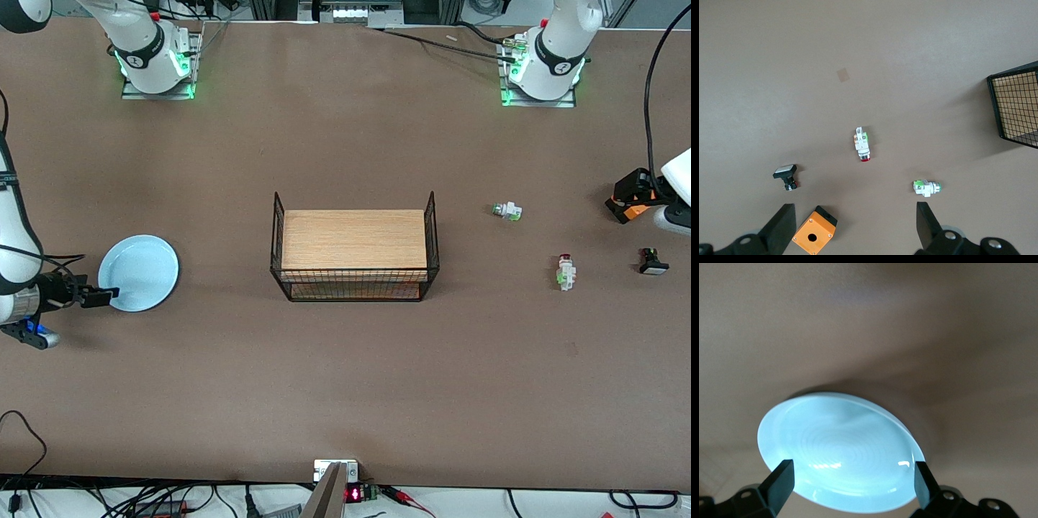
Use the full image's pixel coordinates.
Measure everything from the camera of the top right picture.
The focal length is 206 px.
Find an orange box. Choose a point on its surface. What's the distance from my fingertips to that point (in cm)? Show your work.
Where the fingertips would meet: at (857, 207), depth ≈ 16.4 cm
Orange box: at (814, 232), depth ≈ 49.2 cm
Forward = object depth − fingertip depth = 49.2 − 16.4 = 32.8 cm
Right of the fingertips ≈ -12.3 cm
Down from the fingertips ≈ 18.5 cm
Distance = √(forward² + right² + down²) = √(32.8² + (-12.3)² + 18.5²) = 39.6 cm
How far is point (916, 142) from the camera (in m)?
0.52
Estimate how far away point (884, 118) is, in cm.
51.1
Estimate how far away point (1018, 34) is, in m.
0.47
